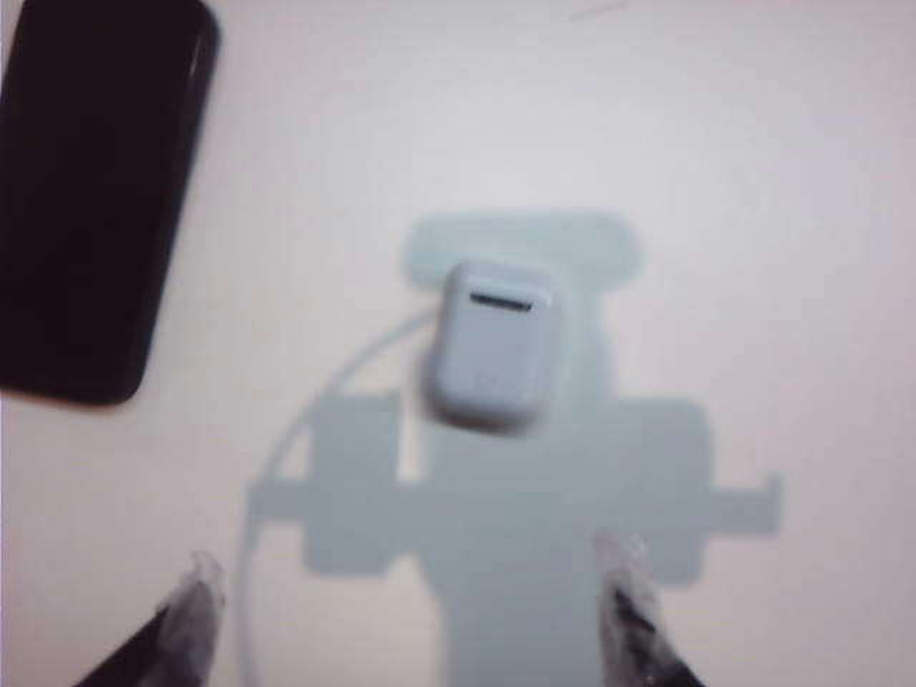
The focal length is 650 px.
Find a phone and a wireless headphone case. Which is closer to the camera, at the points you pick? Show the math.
Phone: pixel (99, 188), depth ≈ 25.5 cm
Wireless headphone case: pixel (494, 345), depth ≈ 22.6 cm
Depths: 22.6 < 25.5
Closer: wireless headphone case
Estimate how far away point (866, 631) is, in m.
0.23
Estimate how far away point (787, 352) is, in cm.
23.7
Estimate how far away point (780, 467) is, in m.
0.23
